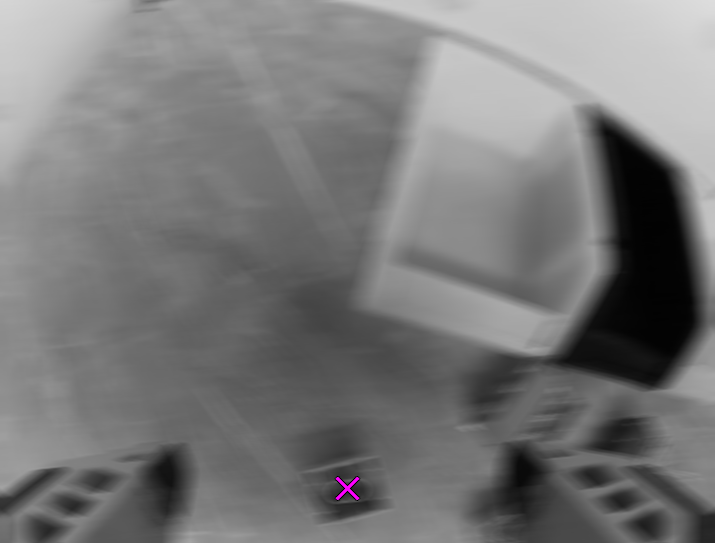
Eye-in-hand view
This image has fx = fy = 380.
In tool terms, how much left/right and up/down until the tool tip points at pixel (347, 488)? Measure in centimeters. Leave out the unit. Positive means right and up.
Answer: -0.1, -8.8
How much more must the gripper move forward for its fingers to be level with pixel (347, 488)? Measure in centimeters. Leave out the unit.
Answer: 4.5
